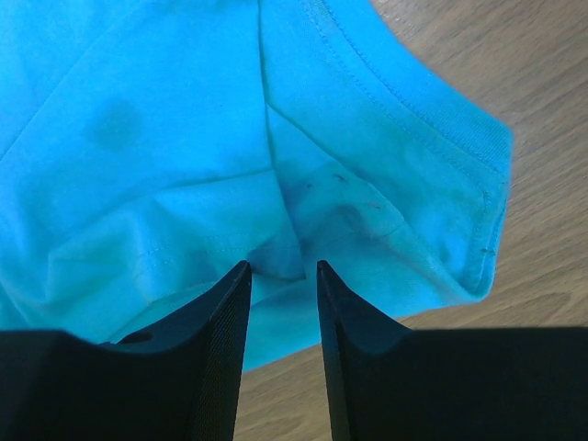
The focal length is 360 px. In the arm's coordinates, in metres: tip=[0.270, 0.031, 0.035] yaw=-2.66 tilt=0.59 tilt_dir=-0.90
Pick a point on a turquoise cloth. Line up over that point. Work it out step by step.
Turquoise cloth: at (185, 138)
Going straight down, the gripper lands at: (282, 268)
Offset right in the picture ≈ -0.042 m
Offset up in the picture ≈ 0.052 m
Picture right, in the arm's axes = (cos(yaw), sin(yaw)) = (cos(-2.66), sin(-2.66)) = (-0.886, -0.463)
Picture up, in the arm's axes = (-sin(yaw), cos(yaw)) = (0.463, -0.886)
Move = offset right · picture right + offset up · picture up = -0.042 · (-0.886, -0.463) + 0.052 · (0.463, -0.886) = (0.061, -0.027) m
Target = tip + move = (0.270, 0.031) + (0.061, -0.027) = (0.331, 0.004) m
Distance to move = √(0.061² + (-0.027)²) = 0.067 m
Already lined up (within 0.02 m)? 0.067 ≥ 0.02, so no
